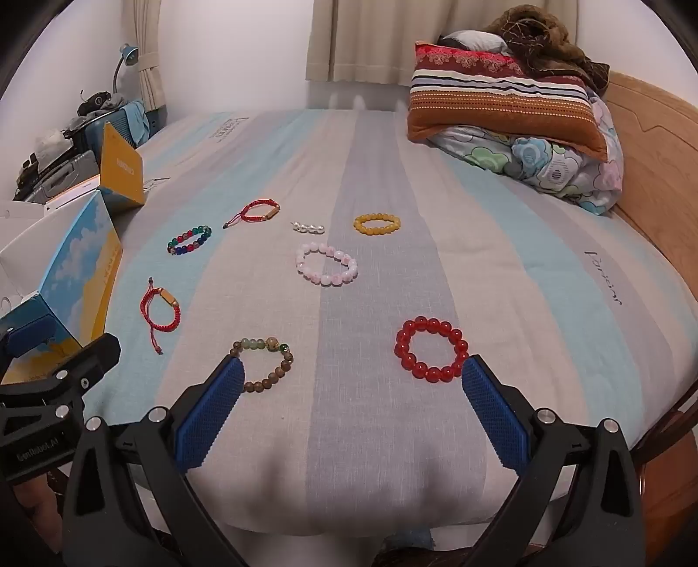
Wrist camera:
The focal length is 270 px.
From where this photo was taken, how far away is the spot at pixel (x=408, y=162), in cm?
65.8 cm
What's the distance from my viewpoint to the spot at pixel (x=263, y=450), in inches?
6.7 in
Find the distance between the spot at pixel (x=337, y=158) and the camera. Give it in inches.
25.4 in
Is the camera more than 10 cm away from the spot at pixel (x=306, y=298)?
yes
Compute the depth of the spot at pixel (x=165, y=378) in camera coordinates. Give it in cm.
19.7 cm
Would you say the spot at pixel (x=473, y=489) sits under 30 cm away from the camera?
yes
